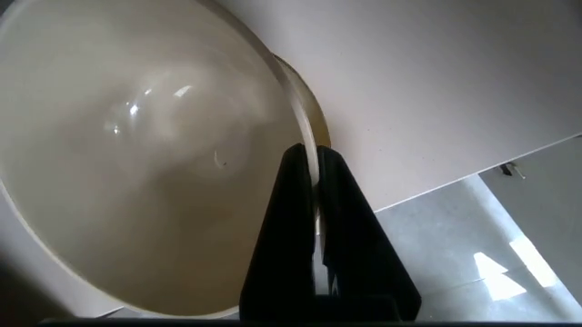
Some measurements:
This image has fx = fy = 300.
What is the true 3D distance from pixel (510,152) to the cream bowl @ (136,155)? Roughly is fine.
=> About 21 centimetres.
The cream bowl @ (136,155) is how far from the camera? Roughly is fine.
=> About 18 centimetres.
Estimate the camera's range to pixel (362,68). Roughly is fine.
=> About 19 centimetres.
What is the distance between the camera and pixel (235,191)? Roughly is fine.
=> About 17 centimetres.
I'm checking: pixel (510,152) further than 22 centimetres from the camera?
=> No.
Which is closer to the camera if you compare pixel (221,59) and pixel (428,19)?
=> Pixel (221,59).
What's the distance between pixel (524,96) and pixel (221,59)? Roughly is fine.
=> About 17 centimetres.
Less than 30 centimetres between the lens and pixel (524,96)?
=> Yes.
